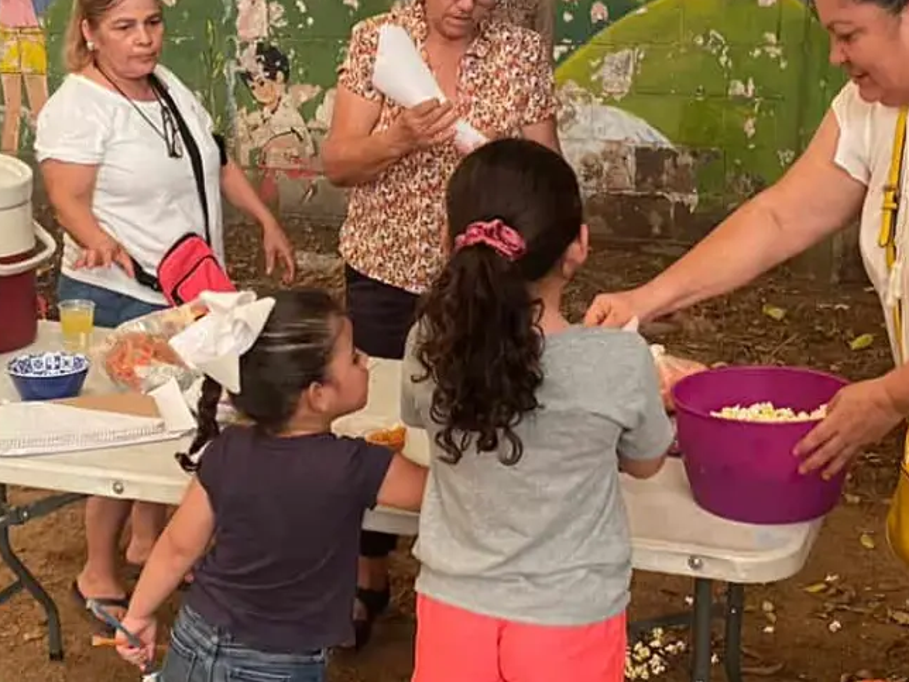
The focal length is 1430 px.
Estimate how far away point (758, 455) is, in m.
2.203
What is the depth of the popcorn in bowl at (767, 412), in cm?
226.8
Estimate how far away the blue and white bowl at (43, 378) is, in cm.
280.5
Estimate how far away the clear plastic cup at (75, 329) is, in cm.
308.8
